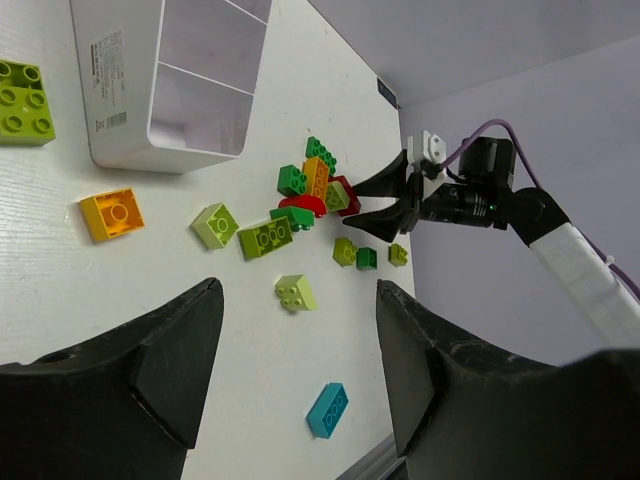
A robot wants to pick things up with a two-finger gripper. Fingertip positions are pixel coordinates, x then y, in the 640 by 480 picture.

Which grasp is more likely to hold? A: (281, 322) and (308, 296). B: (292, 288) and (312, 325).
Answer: A

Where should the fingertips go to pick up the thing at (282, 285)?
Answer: [[283, 269], [297, 320]]

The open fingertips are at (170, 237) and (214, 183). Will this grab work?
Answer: No

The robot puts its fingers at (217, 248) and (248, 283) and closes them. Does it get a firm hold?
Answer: No

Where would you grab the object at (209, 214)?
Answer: [[185, 249], [232, 208]]

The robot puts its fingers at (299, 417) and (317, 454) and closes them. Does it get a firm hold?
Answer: No

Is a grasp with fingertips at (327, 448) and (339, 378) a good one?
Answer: No

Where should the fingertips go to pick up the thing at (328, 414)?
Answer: [[319, 447], [331, 374]]

